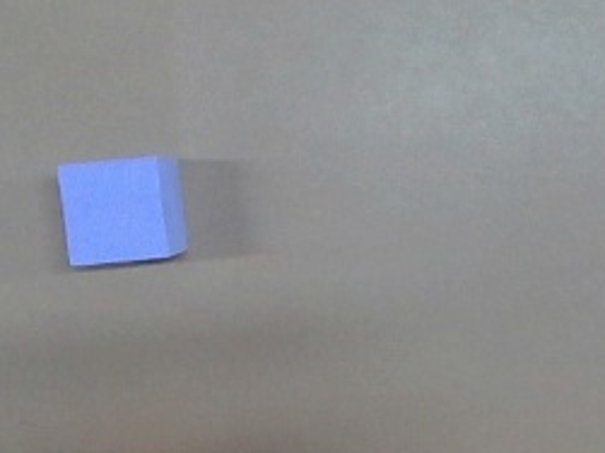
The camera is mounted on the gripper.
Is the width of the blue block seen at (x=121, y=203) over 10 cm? Nope
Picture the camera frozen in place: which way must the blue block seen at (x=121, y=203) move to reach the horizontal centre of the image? right
